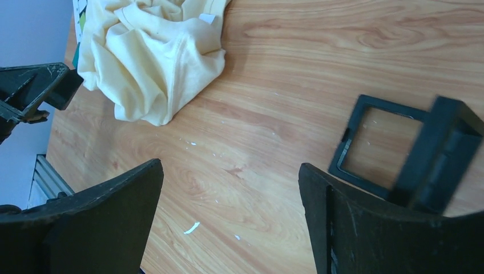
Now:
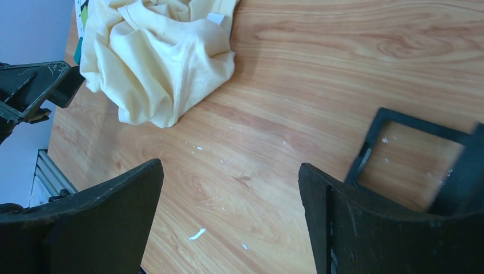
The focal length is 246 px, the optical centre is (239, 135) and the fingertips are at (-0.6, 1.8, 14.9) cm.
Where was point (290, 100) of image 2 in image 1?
[278, 93]
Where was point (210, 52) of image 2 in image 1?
[201, 50]
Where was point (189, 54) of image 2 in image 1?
[181, 51]
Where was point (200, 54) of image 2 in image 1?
[191, 50]
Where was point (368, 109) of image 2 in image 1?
[350, 98]
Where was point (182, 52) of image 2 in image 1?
[174, 49]
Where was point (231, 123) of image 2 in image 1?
[223, 117]
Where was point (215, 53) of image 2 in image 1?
[207, 51]
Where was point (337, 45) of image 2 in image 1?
[320, 39]
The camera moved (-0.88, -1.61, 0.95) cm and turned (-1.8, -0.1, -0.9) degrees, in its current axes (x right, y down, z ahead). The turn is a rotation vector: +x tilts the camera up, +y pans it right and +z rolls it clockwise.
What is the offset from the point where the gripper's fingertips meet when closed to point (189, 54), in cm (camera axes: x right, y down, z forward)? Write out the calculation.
Match in image 1: (181, 51)
Lens distortion: small
Without the rotation = (181, 51) rotated by (1.8, 0.1, 0.9) degrees = (182, 41)
Shift in y = 41 - 54 = -13 px
Pixels from centre = 41 - 135 = -94 px
Depth = (focal length · move down - pixels from centre · move ahead) / shift = (246 · (-1.61) - (-94) · 0.95) / (-13) = (-396.06 - (-89.3)) / (-13) = -306.76 / (-13) = 23.6 cm
Right of the camera = (x - centre x) · depth / focal length = (189 - 239) · 23.6 / 246 = -4.8 cm
Down from the camera = (y - centre y) · depth / focal length = (54 - 135) · 23.6 / 246 = -7.8 cm
From the fingertips = (right, down, depth) - fingertips = (-4.8, -7.8, 23.6) - (-0.6, 1.8, 14.9) = (-4.2, -9.6, 8.7) cm
Between the fingers? no
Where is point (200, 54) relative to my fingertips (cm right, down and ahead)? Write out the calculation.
Match in image 1: (191, 50)
Lens distortion: small
Without the rotation = (191, 50) rotated by (1.8, 0.1, 0.9) degrees = (192, 41)
Shift in y = 41 - 54 = -13 px
Pixels from centre = 41 - 135 = -94 px
Depth = (focal length · move down - pixels from centre · move ahead) / shift = (246 · (-1.61) - (-94) · 0.95) / (-13) = (-396.06 - (-89.3)) / (-13) = -306.76 / (-13) = 23.6 cm
Right of the camera = (x - centre x) · depth / focal length = (200 - 239) · 23.6 / 246 = -3.7 cm
Down from the camera = (y - centre y) · depth / focal length = (54 - 135) · 23.6 / 246 = -7.8 cm
From the fingertips = (right, down, depth) - fingertips = (-3.7, -7.8, 23.6) - (-0.6, 1.8, 14.9) = (-3.1, -9.6, 8.7) cm
Between the fingers? no
